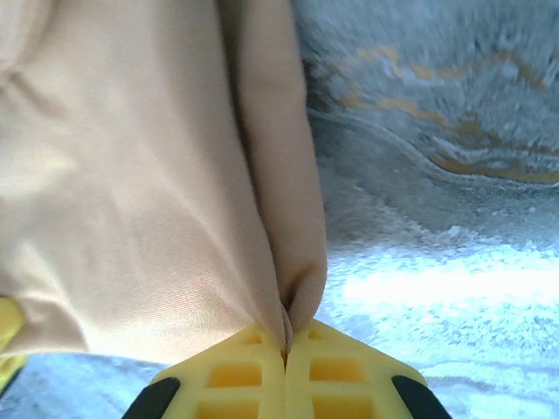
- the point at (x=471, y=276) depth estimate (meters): 0.092
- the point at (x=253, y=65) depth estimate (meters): 0.089
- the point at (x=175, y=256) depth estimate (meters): 0.124
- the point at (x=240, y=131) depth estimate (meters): 0.097
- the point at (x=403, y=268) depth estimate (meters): 0.102
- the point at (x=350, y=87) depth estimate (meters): 0.087
